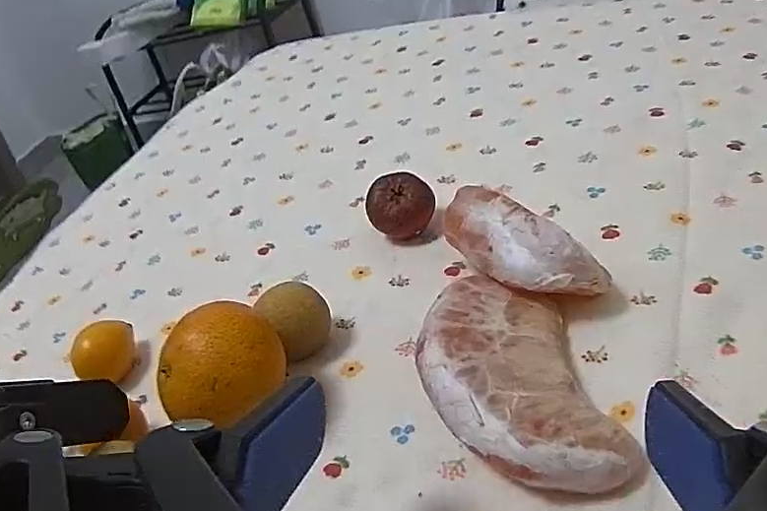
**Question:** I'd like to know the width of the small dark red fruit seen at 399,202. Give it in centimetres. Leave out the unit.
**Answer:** 2.6

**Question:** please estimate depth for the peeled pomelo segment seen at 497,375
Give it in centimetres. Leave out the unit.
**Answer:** 19.2

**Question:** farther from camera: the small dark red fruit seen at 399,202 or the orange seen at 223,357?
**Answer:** small dark red fruit

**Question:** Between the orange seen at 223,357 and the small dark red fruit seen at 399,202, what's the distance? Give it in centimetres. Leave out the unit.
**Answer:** 10.0

